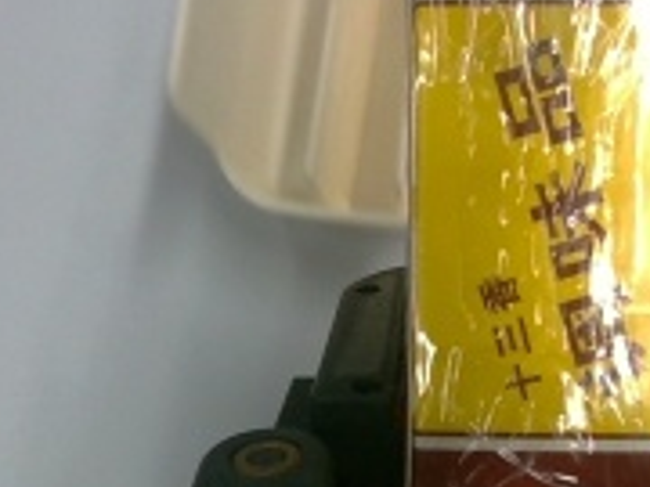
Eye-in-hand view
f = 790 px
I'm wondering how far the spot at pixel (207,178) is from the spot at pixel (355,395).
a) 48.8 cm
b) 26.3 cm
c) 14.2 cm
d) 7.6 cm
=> b) 26.3 cm
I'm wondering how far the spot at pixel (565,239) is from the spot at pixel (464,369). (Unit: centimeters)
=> 1.6 cm.
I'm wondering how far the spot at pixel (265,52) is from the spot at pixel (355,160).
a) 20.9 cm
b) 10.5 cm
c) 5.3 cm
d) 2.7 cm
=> c) 5.3 cm
